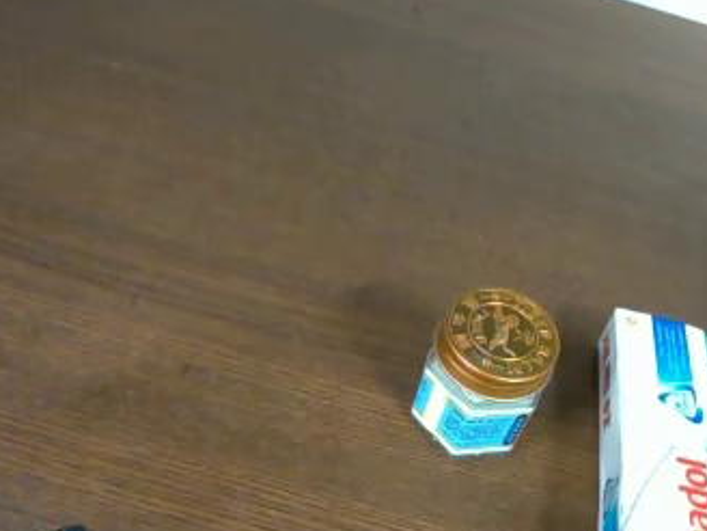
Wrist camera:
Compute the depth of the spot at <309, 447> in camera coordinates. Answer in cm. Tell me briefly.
In this image, the depth of the spot at <309, 447> is roughly 24.3 centimeters.

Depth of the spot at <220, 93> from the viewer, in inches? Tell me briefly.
Seen from the camera, the spot at <220, 93> lies at a depth of 15.2 inches.

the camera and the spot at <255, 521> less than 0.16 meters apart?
No

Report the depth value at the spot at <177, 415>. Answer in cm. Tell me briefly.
From the viewpoint of this photo, the spot at <177, 415> is 24.8 centimeters away.

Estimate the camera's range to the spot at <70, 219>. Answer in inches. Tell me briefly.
In camera coordinates, the spot at <70, 219> has a depth of 12.2 inches.

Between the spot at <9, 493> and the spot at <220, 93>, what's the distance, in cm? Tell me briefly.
distance from the spot at <9, 493> to the spot at <220, 93> is roughly 23.0 centimeters

